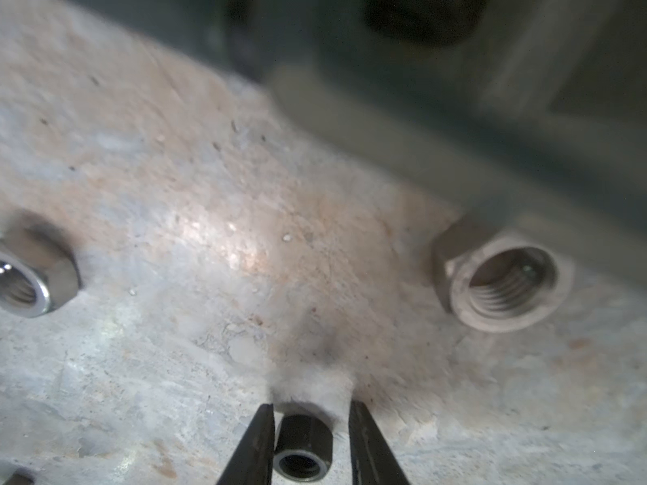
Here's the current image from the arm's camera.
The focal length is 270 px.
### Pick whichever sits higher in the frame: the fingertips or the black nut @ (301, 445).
the fingertips

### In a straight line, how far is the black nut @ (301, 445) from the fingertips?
0.9 centimetres

